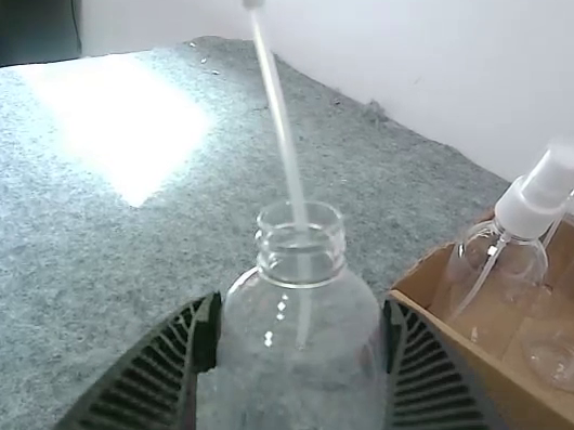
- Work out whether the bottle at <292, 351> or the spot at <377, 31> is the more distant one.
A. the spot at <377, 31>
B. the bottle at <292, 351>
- A. the spot at <377, 31>
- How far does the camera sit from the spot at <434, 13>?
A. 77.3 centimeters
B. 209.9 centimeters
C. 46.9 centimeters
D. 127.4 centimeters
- C. 46.9 centimeters
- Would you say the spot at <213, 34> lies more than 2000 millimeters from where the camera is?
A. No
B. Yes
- A. No
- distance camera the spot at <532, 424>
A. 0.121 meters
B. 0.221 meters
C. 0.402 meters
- B. 0.221 meters
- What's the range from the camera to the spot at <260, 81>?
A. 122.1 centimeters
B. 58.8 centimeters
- B. 58.8 centimeters
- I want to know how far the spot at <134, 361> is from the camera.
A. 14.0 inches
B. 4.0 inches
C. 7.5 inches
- B. 4.0 inches
